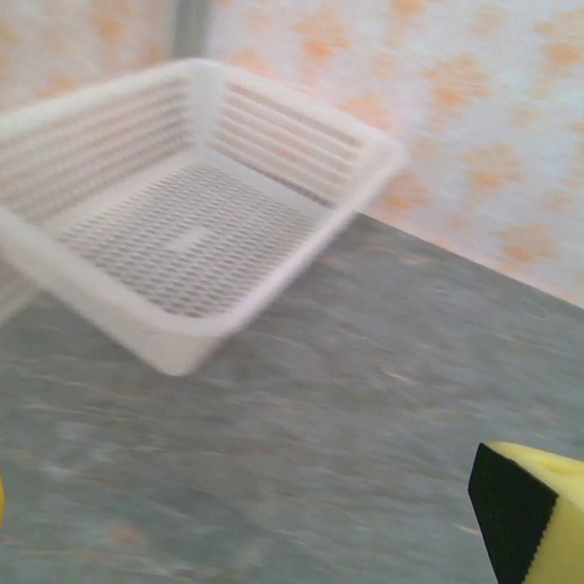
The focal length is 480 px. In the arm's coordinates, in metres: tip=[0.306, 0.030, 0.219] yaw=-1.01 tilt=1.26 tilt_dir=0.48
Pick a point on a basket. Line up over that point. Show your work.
Basket: pixel (166, 195)
Spot straight below the gripper: below the image
Offset right in the image ~ -0.030 m
Offset up in the image ~ 0.394 m
Image right, in the arm's axes = (cos(yaw), sin(yaw)) = (cos(-1.01), sin(-1.01)) = (0.532, -0.847)
Image up, in the arm's axes = (-sin(yaw), cos(yaw)) = (0.847, 0.532)
Move = offset right * image right + offset up * image up = -0.030 * (0.532, -0.847) + 0.394 * (0.847, 0.532) = (0.318, 0.235) m
Goal = tip + move = (0.306, 0.030) + (0.318, 0.235) = (0.624, 0.265) m
Distance to move = sqrt(0.318**2 + 0.235**2) = 0.395 m
Already lined up (within 0.02 m)? 0.395 >= 0.02, so no
